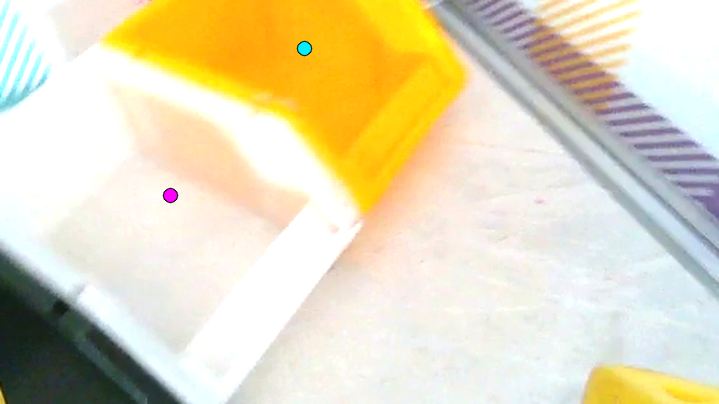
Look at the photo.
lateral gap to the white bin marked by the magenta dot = Left: 73 mm
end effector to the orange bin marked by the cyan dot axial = 341 mm
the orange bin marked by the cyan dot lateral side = Right
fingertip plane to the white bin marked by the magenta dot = 254 mm
